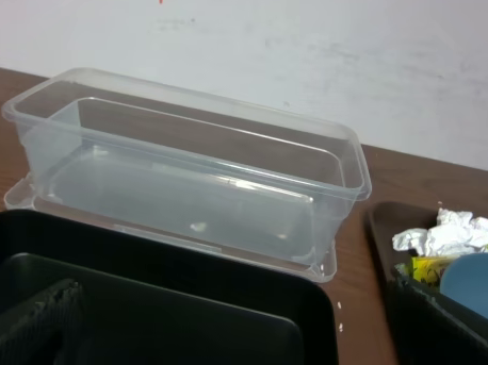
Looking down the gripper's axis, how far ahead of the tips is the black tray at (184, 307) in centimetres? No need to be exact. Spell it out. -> thirteen centimetres
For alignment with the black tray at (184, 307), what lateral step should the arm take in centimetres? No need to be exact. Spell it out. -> four centimetres left
